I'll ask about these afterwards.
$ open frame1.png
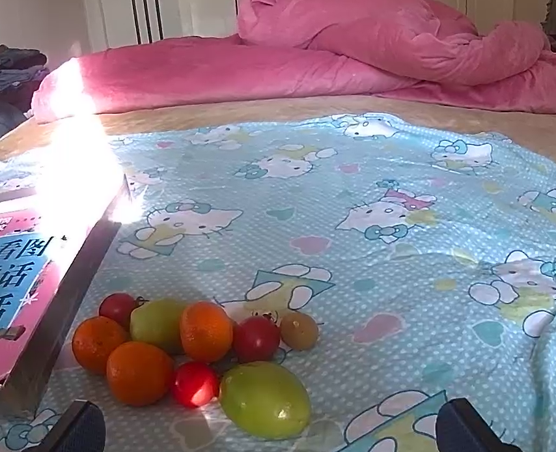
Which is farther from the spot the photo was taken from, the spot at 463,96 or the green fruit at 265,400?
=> the spot at 463,96
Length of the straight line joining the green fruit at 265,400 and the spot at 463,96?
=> 0.83 meters
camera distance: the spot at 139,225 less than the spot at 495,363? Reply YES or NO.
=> NO
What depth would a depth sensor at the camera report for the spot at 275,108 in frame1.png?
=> 0.73 meters
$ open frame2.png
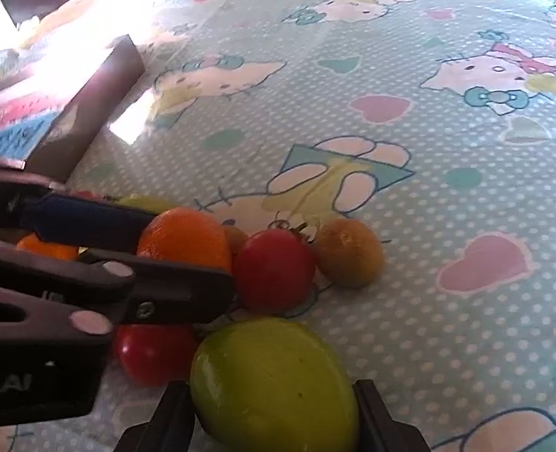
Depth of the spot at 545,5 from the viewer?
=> 0.31 meters
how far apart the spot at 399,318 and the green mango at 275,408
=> 0.06 meters
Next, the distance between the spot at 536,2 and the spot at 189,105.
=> 0.38 meters
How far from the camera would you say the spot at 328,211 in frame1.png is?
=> 0.41 meters
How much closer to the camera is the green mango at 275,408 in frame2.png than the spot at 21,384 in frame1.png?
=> 0.12 meters
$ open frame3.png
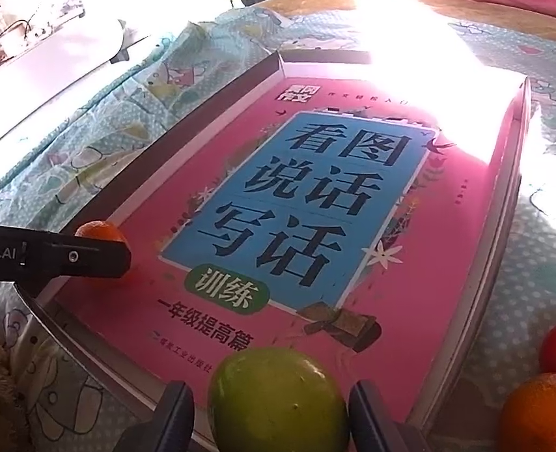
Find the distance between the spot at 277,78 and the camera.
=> 0.36 meters
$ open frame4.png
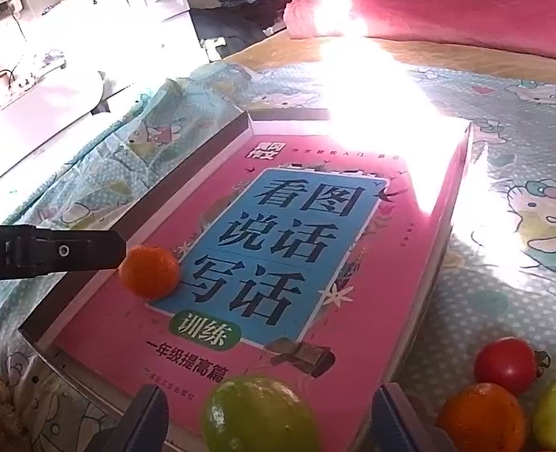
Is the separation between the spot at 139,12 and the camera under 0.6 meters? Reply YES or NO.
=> NO
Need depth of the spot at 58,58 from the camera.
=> 1.20 meters
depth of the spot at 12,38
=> 1.12 meters
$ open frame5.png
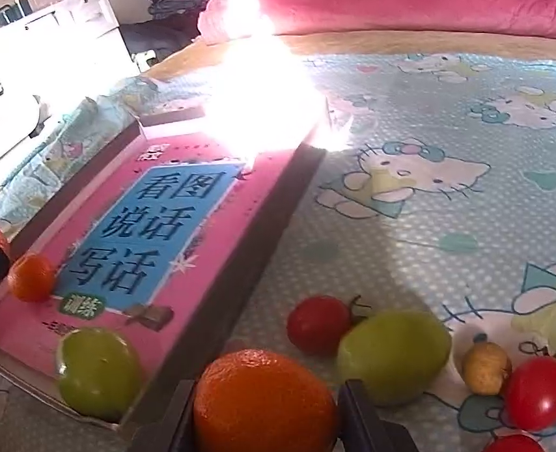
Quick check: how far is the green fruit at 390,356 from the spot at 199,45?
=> 0.99 meters
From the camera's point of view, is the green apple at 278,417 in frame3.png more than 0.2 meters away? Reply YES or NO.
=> NO
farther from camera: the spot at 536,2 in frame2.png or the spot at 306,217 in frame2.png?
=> the spot at 536,2 in frame2.png
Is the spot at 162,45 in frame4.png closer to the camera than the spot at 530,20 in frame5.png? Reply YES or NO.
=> NO
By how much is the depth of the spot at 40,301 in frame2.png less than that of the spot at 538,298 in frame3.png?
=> 0.09 meters
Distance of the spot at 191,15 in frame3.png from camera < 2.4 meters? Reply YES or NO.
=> YES
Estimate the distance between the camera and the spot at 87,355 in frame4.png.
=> 0.23 meters
